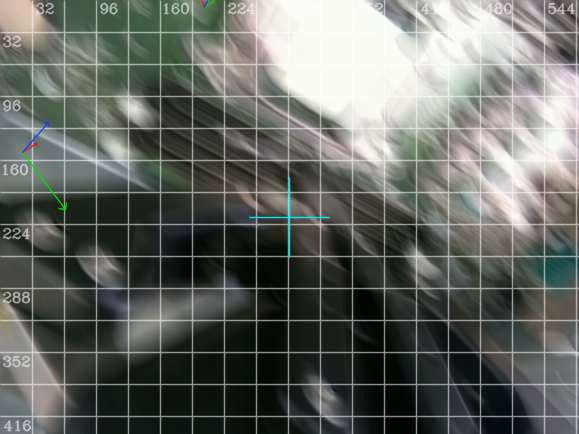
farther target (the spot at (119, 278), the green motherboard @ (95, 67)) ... green motherboard @ (95, 67)
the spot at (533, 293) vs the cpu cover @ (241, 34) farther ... spot at (533, 293)
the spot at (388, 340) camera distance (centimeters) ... 8.6
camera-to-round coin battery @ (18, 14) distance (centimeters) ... 16.1
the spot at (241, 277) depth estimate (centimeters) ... 11.2
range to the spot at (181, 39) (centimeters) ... 17.2
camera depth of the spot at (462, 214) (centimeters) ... 21.6
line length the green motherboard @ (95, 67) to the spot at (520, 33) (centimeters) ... 17.1
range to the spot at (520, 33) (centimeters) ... 16.9
